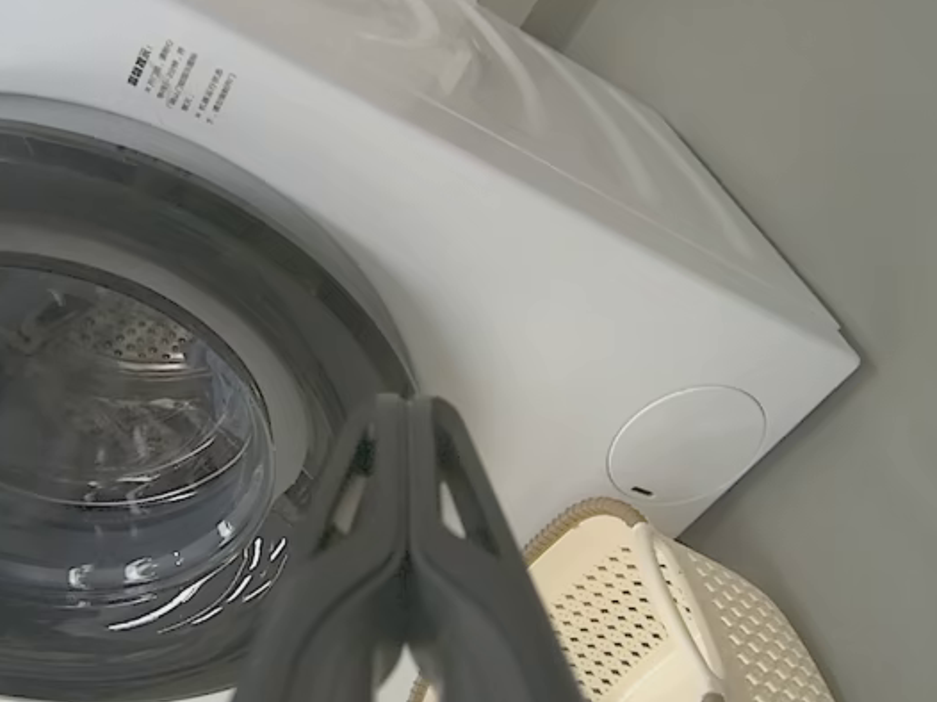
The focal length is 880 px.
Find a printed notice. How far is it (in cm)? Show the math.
Pixel: (170, 72)
Endpoints: (135, 56), (227, 103)
Size in the image = √((227 − 135)² + (103 − 56)²) = 103 px
Physical size ≈ 4.6 cm
Distance from the camera = focal length × physical size ÷ size in the image = 880 × 4.6 ÷ 103 = 39.3 cm
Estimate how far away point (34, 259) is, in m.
0.430
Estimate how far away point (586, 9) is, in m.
1.073
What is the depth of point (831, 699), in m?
0.461
